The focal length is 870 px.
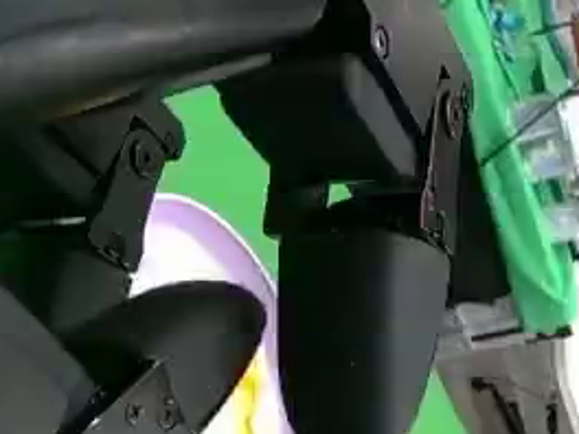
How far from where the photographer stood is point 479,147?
972 mm

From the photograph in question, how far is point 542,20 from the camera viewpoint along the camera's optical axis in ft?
4.57

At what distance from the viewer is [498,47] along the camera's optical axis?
0.99 meters

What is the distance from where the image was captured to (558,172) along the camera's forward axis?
100.4 centimetres

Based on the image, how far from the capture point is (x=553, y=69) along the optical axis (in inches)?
50.32

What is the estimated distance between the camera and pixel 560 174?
1.01m

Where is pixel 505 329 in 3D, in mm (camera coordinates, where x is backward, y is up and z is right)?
(-1078, -144, 274)

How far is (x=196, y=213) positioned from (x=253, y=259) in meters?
0.05

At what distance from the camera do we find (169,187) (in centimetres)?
44.0

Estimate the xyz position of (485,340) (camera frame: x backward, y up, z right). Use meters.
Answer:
(-1.089, -0.159, 0.251)

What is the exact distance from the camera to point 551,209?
1.05 meters

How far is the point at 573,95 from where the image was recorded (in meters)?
1.06

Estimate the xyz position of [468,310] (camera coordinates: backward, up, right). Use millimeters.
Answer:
(-1068, -117, 224)
